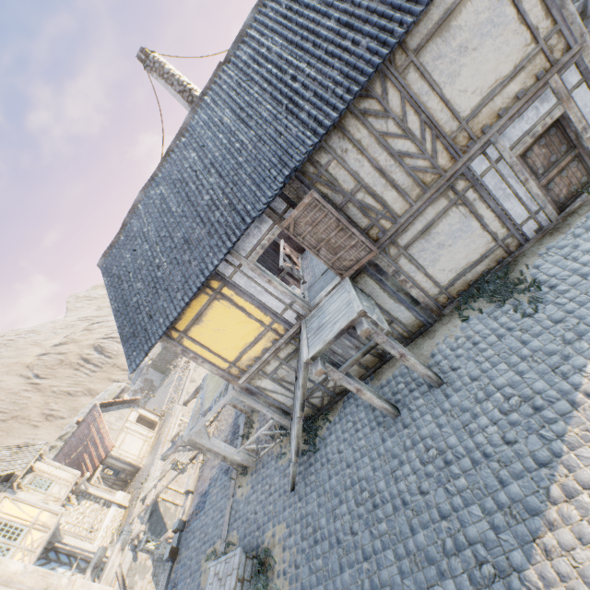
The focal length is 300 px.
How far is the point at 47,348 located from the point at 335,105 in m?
100

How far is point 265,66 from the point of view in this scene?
7141 millimetres

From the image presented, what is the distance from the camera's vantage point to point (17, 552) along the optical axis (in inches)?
540

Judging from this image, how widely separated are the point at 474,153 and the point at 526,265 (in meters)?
3.01

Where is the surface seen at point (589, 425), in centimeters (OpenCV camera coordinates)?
(472, 209, 472)

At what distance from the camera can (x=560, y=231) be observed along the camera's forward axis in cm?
720

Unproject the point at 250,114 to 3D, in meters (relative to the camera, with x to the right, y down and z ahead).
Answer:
(-1.08, -4.34, 7.11)

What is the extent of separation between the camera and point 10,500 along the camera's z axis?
49.1 ft

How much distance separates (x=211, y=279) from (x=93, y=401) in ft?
167

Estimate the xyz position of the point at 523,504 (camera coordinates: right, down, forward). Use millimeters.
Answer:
(3698, 3399, 4781)

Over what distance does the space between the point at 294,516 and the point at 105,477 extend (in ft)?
79.2

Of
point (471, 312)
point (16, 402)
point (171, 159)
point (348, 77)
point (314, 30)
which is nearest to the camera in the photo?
point (348, 77)

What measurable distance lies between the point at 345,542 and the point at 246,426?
7.84 meters

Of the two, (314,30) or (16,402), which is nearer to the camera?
(314,30)

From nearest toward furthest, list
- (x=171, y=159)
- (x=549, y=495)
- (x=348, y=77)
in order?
(x=549, y=495) < (x=348, y=77) < (x=171, y=159)

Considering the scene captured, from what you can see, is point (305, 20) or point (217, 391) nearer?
point (305, 20)

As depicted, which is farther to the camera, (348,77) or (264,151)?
(264,151)

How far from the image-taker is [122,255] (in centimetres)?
993

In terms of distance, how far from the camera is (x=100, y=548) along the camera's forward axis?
743 cm

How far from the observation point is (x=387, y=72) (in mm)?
5918

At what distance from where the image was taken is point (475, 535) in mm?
5027

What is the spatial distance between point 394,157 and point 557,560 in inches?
292

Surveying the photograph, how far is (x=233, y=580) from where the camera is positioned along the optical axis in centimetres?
770
